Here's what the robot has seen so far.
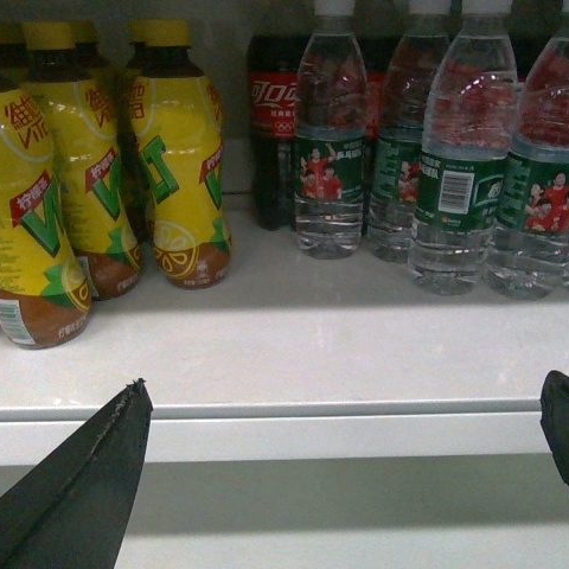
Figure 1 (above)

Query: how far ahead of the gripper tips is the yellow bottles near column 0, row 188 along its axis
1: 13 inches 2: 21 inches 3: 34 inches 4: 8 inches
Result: 4
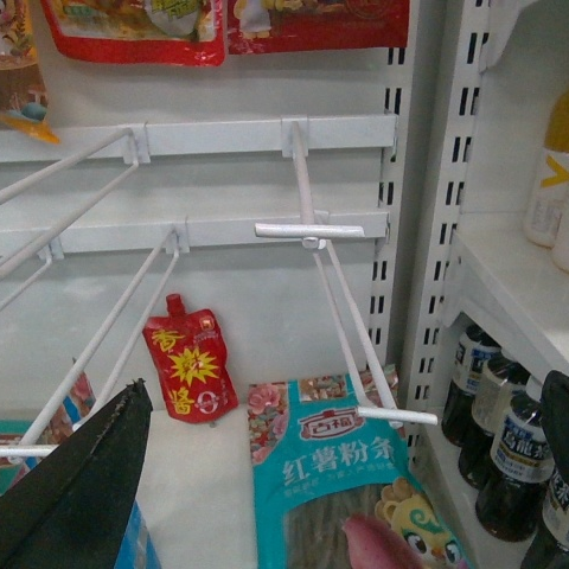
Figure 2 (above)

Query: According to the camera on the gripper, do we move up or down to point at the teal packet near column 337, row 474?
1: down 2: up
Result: 1
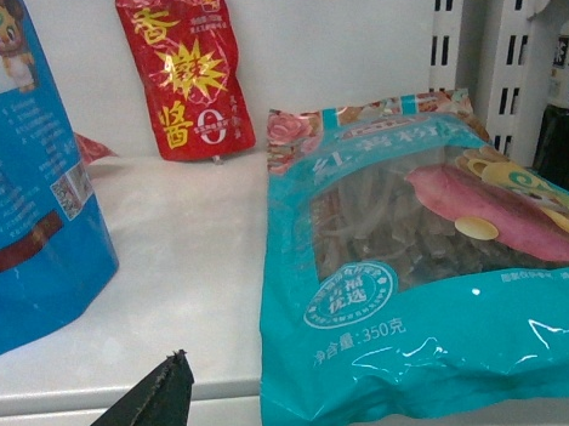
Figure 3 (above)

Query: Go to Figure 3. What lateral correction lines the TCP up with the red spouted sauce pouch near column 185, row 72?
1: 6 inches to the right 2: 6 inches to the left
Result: 2
